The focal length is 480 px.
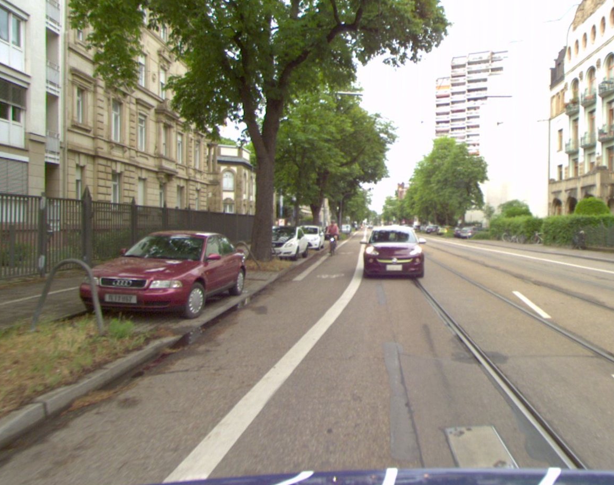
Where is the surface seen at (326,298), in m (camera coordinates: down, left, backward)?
(1.26, -0.50, -10.84)

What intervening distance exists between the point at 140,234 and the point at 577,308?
14.3 m

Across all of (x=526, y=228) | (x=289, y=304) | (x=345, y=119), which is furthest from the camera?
(x=526, y=228)

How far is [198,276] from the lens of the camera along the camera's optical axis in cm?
867

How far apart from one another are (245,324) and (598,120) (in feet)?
118

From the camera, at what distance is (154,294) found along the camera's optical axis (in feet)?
26.1

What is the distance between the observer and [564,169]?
136 ft

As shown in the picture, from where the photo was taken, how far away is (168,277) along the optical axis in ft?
27.0

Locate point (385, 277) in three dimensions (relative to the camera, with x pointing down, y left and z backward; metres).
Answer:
(0.94, -2.15, -12.71)

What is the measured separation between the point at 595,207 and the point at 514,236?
11.1 m

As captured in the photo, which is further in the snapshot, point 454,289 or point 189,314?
point 454,289

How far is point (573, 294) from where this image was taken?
10064 millimetres

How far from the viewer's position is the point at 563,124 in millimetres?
41746

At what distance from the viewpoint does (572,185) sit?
35.1m

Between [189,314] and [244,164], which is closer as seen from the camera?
[189,314]

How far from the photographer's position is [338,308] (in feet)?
31.3

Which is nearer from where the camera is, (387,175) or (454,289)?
(454,289)

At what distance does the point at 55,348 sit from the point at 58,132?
1983cm

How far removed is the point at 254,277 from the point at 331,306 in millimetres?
5259

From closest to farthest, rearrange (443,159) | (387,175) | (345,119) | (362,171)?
(345,119)
(362,171)
(387,175)
(443,159)

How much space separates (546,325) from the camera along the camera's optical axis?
7.18m

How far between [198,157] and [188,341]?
3474 cm

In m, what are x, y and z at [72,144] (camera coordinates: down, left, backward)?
(-4.55, 10.45, -24.28)
